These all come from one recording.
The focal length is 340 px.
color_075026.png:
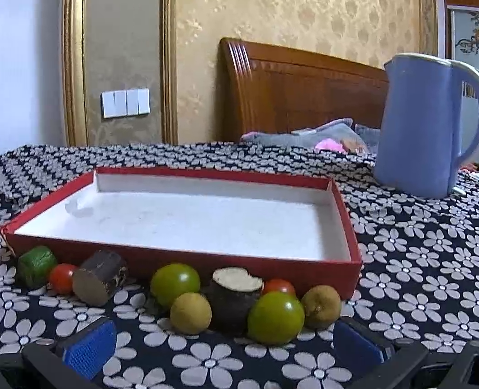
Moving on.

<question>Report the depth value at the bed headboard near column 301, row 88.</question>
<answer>1.54 m</answer>
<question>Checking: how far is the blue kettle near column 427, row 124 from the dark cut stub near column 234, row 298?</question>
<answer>0.45 m</answer>
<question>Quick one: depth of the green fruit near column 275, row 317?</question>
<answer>0.19 m</answer>
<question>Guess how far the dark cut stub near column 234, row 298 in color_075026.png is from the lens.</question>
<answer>0.20 m</answer>
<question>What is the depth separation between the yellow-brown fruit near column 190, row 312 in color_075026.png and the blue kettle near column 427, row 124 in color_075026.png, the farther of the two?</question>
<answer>0.28 m</answer>
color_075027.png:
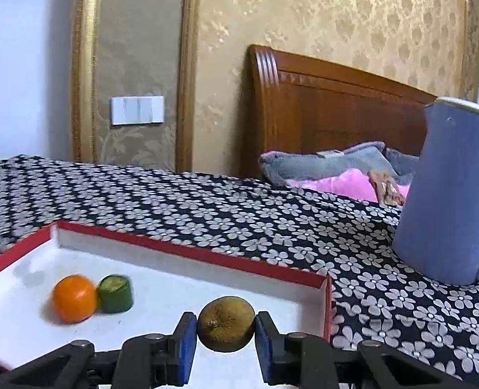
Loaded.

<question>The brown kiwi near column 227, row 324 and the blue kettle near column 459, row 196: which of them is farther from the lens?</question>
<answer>the blue kettle</answer>
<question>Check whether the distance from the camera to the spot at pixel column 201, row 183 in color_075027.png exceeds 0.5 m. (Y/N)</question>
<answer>Y</answer>
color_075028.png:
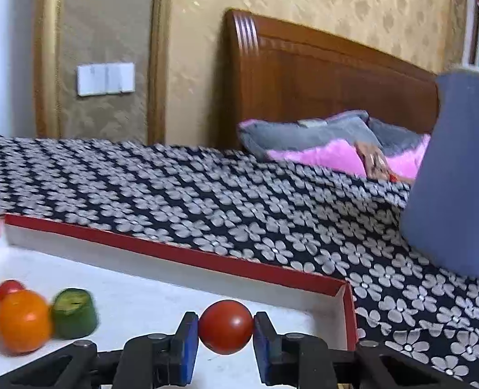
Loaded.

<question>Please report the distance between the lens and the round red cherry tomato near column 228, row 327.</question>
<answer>0.13 m</answer>
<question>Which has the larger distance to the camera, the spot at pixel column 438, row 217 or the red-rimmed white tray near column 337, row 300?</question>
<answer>the spot at pixel column 438, row 217</answer>
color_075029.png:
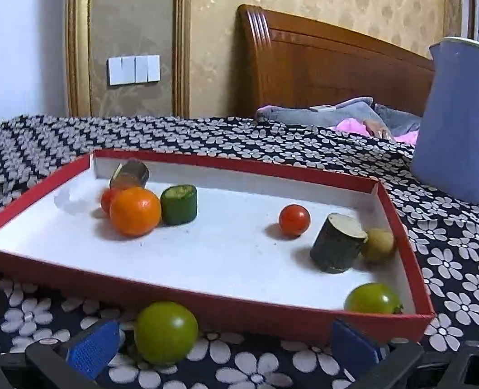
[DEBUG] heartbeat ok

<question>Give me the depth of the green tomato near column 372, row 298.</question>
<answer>0.18 m</answer>
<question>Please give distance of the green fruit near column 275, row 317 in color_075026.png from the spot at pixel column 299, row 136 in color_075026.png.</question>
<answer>1.28 m</answer>
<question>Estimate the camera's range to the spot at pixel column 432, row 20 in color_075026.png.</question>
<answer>2.32 m</answer>
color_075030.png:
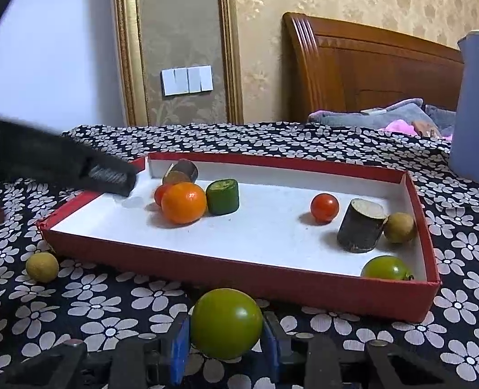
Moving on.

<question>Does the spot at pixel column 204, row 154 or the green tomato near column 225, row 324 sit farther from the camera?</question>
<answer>the spot at pixel column 204, row 154</answer>
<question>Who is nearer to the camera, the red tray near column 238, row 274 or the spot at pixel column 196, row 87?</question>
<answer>the red tray near column 238, row 274</answer>
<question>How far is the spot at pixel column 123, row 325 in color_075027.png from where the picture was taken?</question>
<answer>0.26 m</answer>
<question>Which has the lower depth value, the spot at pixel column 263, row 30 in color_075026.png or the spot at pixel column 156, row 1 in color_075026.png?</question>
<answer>the spot at pixel column 156, row 1 in color_075026.png</answer>
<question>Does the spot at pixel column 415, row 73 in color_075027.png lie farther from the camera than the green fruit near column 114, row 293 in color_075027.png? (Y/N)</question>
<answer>Y</answer>
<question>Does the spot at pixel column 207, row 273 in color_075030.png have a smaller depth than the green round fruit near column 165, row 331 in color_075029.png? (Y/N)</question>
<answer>N</answer>
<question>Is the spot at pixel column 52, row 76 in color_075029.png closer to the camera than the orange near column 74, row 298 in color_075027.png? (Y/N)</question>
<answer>N</answer>
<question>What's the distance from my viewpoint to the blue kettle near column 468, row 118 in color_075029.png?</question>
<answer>0.39 m</answer>
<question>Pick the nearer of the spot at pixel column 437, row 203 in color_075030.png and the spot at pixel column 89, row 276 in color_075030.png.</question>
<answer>the spot at pixel column 89, row 276 in color_075030.png</answer>
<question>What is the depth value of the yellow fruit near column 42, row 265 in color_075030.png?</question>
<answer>0.24 m</answer>
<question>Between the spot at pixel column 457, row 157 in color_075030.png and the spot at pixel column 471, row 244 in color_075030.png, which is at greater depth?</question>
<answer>the spot at pixel column 457, row 157 in color_075030.png</answer>
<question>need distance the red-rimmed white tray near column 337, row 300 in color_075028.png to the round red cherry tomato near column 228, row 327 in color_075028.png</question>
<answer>0.14 m</answer>
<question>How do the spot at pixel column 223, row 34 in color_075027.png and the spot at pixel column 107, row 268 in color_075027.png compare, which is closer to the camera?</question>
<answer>the spot at pixel column 107, row 268 in color_075027.png</answer>
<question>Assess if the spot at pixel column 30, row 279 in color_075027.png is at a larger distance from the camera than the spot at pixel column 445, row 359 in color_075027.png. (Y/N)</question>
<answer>Y</answer>
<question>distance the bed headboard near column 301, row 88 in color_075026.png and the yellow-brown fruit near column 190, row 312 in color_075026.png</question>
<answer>1.49 m</answer>
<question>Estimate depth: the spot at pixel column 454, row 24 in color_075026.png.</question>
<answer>2.69 m</answer>
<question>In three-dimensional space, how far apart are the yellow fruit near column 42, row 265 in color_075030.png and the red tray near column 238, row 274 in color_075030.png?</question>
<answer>0.16 m</answer>
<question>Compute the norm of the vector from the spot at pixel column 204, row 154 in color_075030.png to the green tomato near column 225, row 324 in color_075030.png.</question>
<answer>0.30 m</answer>
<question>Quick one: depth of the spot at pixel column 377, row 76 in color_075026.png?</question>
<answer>1.95 m</answer>
